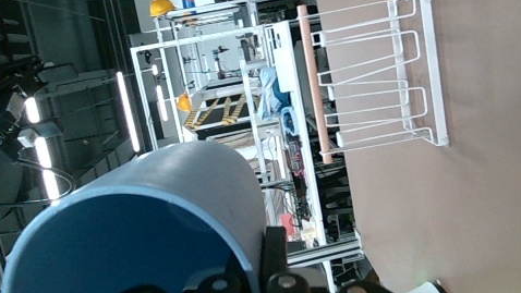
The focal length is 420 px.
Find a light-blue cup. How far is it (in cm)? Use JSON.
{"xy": [162, 221], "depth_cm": 21.1}
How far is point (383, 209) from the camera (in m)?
1.090
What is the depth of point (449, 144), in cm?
63.7
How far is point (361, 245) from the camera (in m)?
1.479
